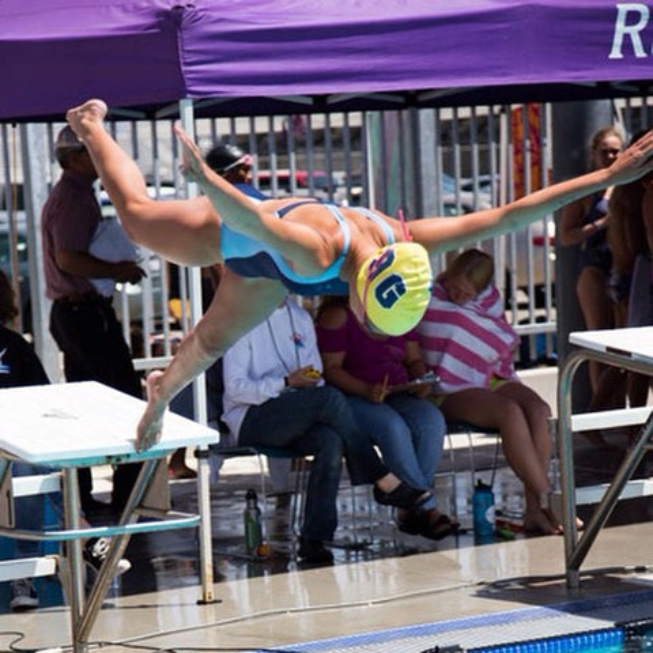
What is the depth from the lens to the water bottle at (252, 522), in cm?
1575.0
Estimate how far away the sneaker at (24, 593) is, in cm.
1431.2
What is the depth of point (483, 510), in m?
16.36
